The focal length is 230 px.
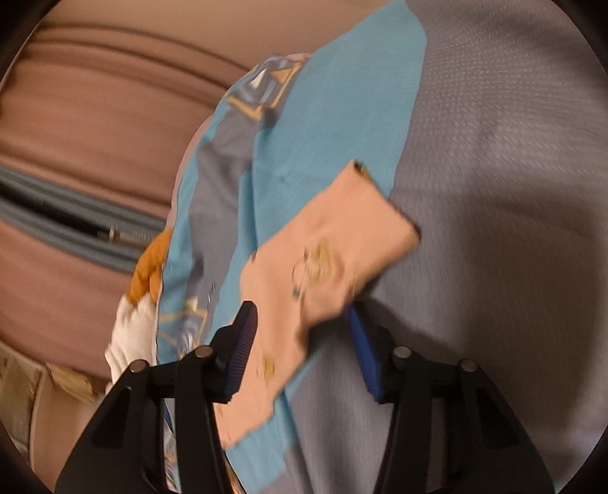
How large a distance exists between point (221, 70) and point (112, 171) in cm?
74.2

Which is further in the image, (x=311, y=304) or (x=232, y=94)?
(x=232, y=94)

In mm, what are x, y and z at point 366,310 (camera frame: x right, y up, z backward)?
(28, -28, -104)

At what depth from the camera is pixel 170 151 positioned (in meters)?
0.922

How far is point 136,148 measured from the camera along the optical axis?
0.829 m

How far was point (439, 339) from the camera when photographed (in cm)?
8.3

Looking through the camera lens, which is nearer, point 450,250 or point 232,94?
point 450,250

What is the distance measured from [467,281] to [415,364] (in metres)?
0.042

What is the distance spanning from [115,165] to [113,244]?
411 millimetres

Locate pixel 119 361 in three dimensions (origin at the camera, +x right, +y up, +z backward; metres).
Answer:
(-0.532, -0.322, -0.447)

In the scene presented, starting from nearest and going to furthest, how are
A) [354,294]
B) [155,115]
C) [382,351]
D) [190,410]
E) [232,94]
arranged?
[190,410]
[382,351]
[354,294]
[232,94]
[155,115]

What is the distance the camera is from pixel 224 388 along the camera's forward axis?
6.2 centimetres

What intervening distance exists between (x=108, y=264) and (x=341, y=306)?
1.357 metres

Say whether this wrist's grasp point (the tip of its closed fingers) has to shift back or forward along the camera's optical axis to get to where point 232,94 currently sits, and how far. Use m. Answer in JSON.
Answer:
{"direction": "forward", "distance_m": 0.191}

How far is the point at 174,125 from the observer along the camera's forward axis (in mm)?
888

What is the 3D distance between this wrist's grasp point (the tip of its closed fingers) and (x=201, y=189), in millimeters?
281

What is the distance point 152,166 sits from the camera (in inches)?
35.51

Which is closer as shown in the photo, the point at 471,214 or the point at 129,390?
the point at 129,390

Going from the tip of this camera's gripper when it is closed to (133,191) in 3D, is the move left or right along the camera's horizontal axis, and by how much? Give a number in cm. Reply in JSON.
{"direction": "left", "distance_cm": 84.9}

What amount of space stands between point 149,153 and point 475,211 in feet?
4.041

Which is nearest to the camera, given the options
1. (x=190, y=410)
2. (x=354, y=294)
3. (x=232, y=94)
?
(x=190, y=410)

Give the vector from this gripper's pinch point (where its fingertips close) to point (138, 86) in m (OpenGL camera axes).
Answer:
(-0.826, 0.841, -0.576)

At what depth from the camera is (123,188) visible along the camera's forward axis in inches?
33.71

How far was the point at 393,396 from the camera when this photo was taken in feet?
0.200

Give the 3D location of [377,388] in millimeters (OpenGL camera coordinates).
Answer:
(23, -45, -63)

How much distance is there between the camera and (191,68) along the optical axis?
0.794 m

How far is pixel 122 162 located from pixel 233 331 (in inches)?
47.72
